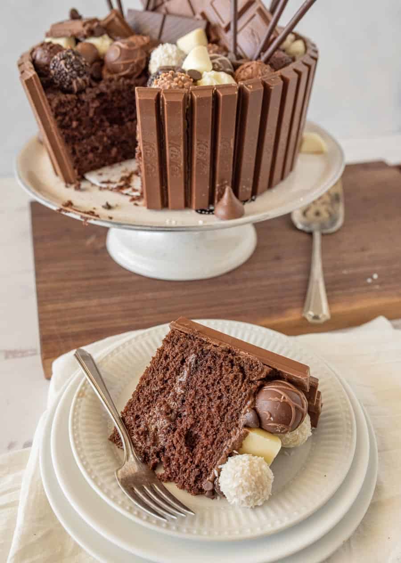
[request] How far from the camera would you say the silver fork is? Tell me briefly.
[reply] Approximately 19.6 inches.
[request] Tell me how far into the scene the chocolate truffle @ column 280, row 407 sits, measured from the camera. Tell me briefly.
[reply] It's roughly 19.0 inches from the lens.
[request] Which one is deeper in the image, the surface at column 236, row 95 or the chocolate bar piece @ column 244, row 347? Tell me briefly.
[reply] That would be the surface at column 236, row 95.
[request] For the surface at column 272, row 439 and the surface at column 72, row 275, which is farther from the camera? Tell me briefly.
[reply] The surface at column 72, row 275.
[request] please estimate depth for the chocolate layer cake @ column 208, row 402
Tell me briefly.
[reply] 20.2 inches, roughly.
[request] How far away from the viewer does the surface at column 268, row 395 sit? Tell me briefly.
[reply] 19.3 inches.
